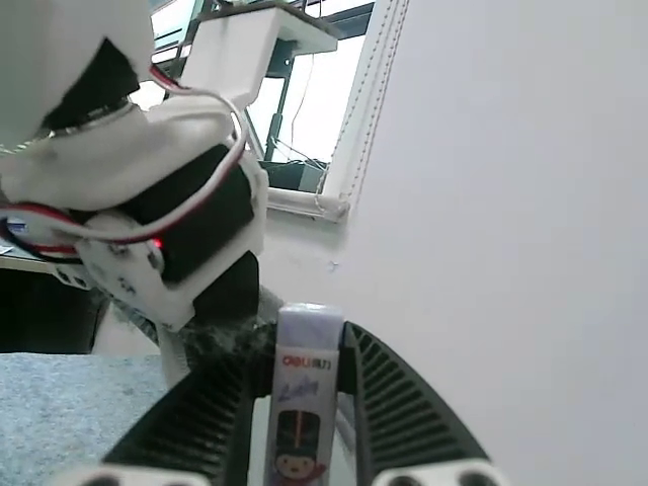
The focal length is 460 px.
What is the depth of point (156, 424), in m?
0.086
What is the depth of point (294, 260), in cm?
74.5
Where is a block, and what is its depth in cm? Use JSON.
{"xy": [302, 405], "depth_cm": 12.0}
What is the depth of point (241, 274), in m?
0.146
